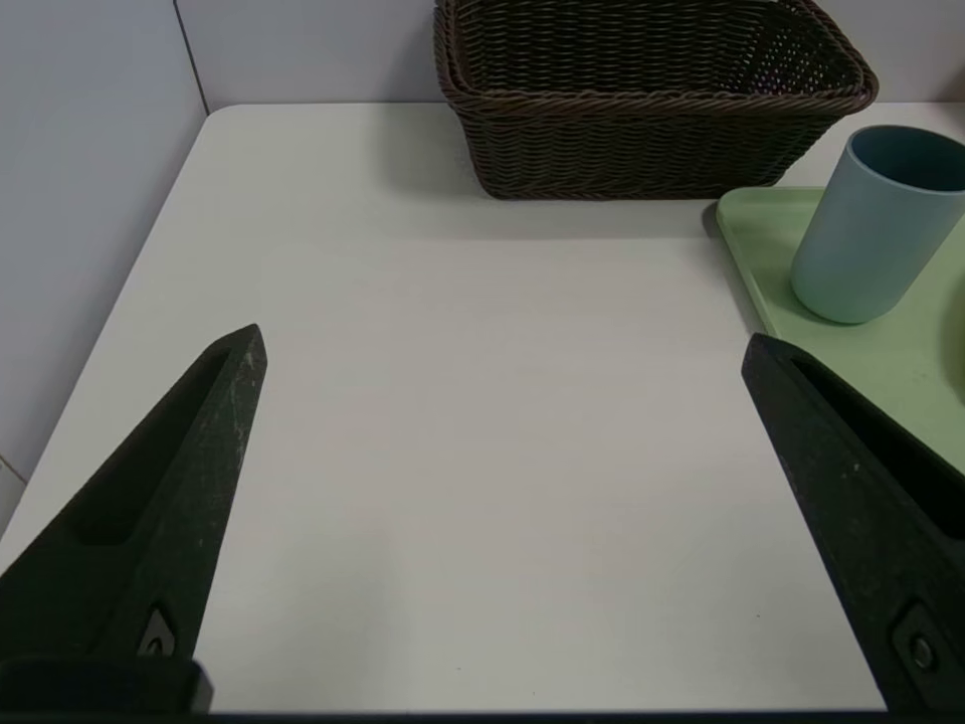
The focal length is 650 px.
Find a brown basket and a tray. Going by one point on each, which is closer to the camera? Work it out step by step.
Brown basket: at (646, 102), depth ≈ 41.2 cm
Tray: at (916, 402), depth ≈ 37.2 cm
Depths: 37.2 < 41.2
Closer to the camera: tray
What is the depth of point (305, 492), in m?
0.342
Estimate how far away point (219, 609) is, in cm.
30.0
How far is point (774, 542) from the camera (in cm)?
31.9
